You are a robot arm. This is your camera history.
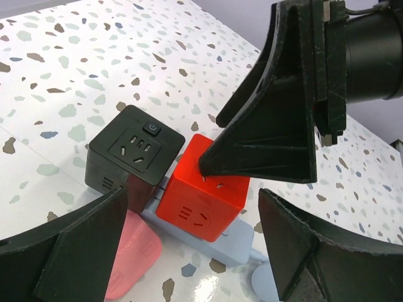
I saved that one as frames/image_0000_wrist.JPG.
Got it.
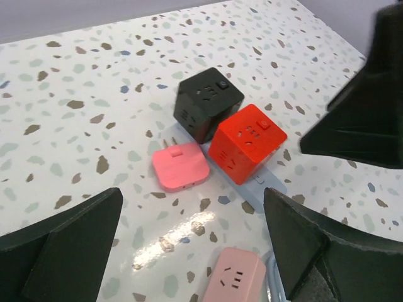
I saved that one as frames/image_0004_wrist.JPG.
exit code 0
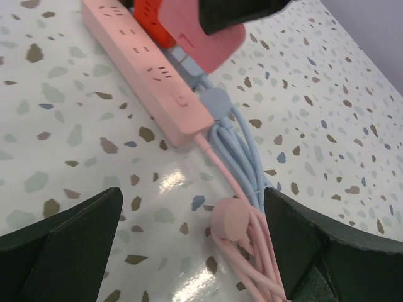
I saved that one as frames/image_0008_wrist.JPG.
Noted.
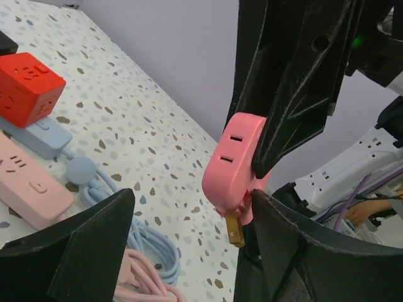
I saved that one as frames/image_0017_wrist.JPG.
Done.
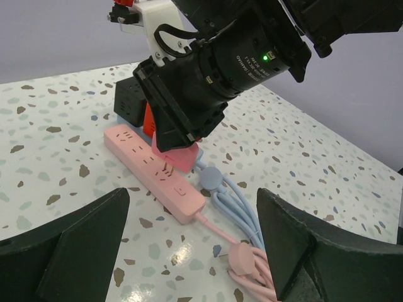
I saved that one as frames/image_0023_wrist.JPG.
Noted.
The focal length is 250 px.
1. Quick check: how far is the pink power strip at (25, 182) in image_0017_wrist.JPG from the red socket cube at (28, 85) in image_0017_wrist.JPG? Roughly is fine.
0.11 metres.
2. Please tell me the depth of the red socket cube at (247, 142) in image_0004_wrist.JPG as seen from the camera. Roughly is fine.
0.26 metres.
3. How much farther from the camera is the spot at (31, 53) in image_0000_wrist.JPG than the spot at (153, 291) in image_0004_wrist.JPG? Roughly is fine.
0.06 metres.
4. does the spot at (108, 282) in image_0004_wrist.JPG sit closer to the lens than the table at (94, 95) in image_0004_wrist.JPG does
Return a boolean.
True
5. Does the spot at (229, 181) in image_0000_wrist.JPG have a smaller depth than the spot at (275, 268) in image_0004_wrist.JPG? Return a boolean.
True
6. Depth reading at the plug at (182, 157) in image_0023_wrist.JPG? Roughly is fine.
0.33 metres.
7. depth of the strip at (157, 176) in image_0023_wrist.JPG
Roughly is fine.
0.36 metres.
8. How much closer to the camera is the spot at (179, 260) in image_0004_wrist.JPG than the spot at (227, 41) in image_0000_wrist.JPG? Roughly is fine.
0.28 metres.
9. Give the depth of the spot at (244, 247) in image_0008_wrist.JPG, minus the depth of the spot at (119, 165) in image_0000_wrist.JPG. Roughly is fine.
0.05 metres.
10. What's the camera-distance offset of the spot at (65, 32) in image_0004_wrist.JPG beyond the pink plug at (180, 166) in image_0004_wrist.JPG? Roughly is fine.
0.10 metres.
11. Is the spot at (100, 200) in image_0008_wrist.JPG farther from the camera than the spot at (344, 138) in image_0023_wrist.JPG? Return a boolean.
False
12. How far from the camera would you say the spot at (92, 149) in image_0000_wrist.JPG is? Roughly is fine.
0.18 metres.
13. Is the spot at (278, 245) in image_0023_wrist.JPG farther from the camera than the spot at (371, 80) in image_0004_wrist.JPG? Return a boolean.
False
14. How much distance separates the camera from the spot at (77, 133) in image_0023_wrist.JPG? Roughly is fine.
0.41 metres.
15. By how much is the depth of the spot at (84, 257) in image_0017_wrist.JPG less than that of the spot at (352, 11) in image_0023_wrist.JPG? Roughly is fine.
0.07 metres.
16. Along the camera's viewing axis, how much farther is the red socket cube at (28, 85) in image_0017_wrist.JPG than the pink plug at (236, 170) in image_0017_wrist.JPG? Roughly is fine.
0.15 metres.
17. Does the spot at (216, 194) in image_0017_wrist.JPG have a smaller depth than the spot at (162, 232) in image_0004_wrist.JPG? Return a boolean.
True
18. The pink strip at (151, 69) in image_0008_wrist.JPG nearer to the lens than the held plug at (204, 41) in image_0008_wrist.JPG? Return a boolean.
False
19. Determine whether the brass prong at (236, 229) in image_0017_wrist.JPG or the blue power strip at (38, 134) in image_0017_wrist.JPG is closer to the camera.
The brass prong.
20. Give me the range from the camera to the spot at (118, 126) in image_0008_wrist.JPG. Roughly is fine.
0.25 metres.
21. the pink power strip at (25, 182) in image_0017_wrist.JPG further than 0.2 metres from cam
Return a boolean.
True
